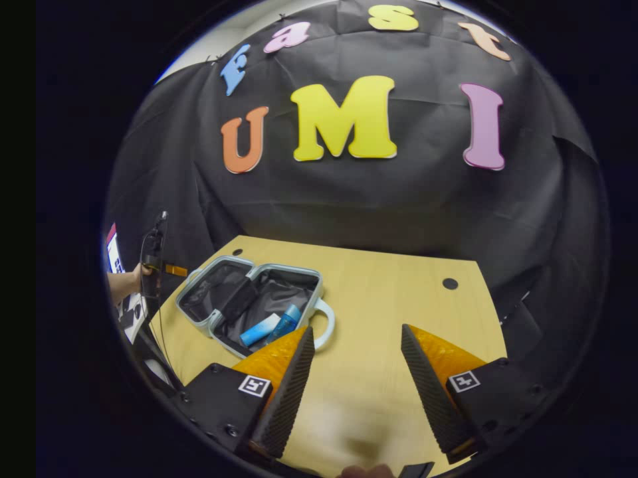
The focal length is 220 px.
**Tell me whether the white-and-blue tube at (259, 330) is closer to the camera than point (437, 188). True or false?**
true

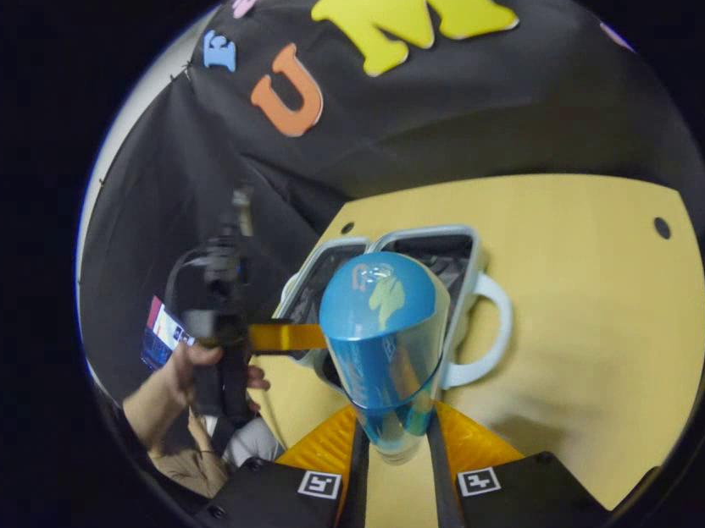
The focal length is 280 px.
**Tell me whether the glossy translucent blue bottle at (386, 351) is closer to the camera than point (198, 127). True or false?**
true

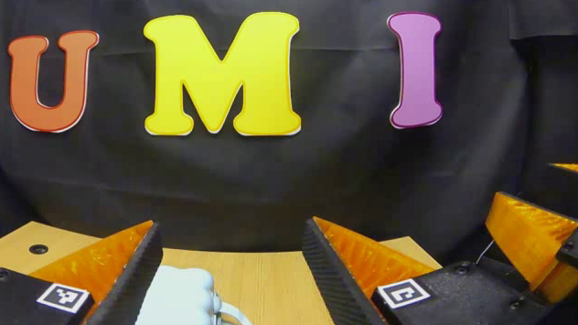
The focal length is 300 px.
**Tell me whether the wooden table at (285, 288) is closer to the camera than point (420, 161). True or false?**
true

